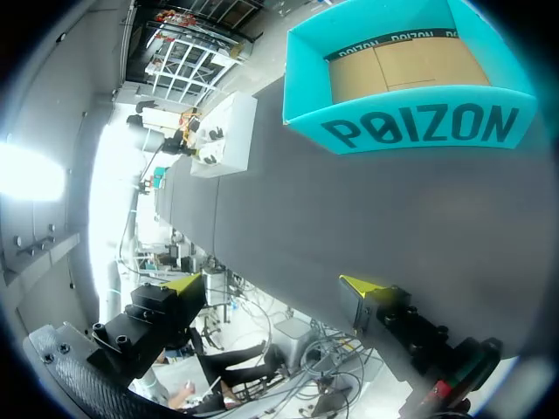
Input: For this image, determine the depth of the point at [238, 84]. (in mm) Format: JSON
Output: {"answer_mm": 2655}
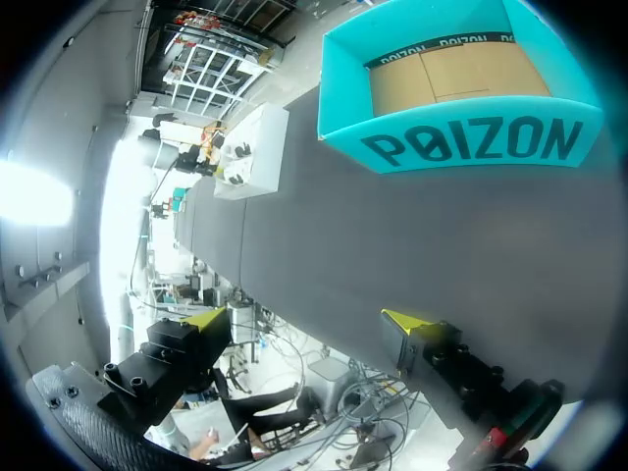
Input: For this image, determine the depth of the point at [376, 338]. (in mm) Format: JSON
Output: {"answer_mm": 341}
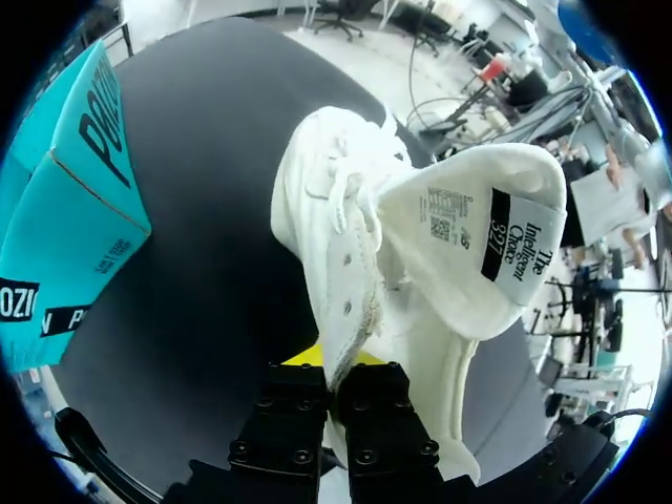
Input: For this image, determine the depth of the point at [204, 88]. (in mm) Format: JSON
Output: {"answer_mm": 215}
